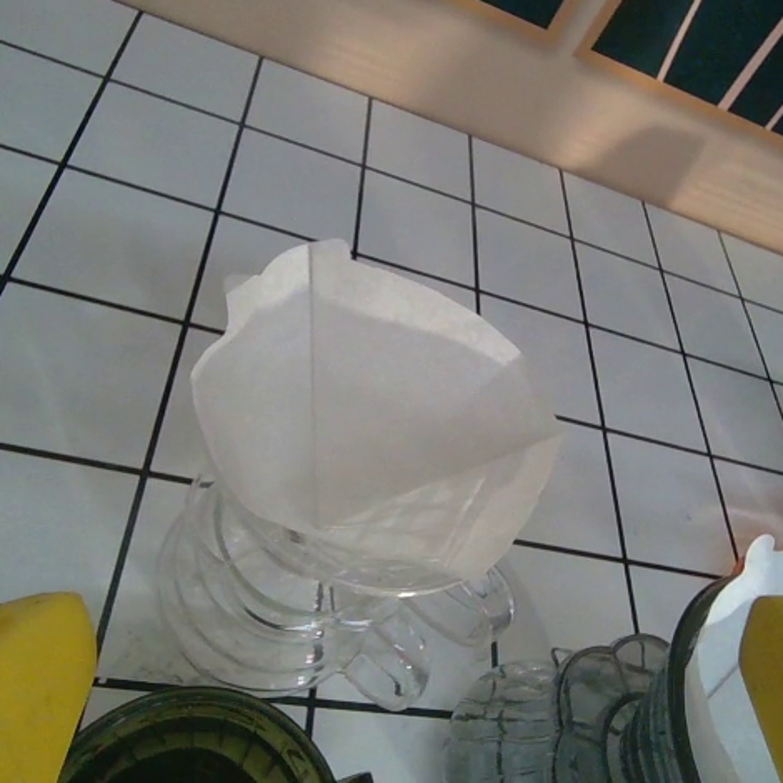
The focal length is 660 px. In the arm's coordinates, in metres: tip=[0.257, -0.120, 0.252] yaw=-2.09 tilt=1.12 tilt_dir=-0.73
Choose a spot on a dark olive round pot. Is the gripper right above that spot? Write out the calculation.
Dark olive round pot: pixel (187, 752)
Spot straight below the gripper: (208, 757)
Error right in the image ≈ -0.007 m
Error up in the image ≈ 0.002 m
Image right, in the arm's axes = (cos(yaw), sin(yaw)) = (cos(-2.09), sin(-2.09)) = (-0.496, -0.868)
Image up, in the arm's axes = (-sin(yaw), cos(yaw)) = (0.868, -0.496)
Move = error right · image right + error up · image up = -0.007 · (-0.496, -0.868) + 0.002 · (0.868, -0.496) = (0.005, 0.005) m
Target = tip + move = (0.257, -0.120) + (0.005, 0.005) = (0.262, -0.115) m
Distance to move = √(0.005² + 0.005²) = 0.007 m
Lined up (within 0.02 m)? 0.007 < 0.02, so yes
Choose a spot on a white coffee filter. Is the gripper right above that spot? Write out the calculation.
White coffee filter: pixel (364, 417)
Spot straight below the gripper: (208, 757)
Error right in the image ≈ 0.023 m
Error up in the image ≈ 0.099 m
Image right, in the arm's axes = (cos(yaw), sin(yaw)) = (cos(-2.09), sin(-2.09)) = (-0.496, -0.868)
Image up, in the arm's axes = (-sin(yaw), cos(yaw)) = (0.868, -0.496)
Move = error right · image right + error up · image up = 0.023 · (-0.496, -0.868) + 0.099 · (0.868, -0.496) = (0.075, -0.069) m
Target = tip + move = (0.257, -0.120) + (0.075, -0.069) = (0.332, -0.189) m
Distance to move = √(0.075² + (-0.069)²) = 0.102 m
Lined up (within 0.02 m)? 0.102 ≥ 0.02, so no
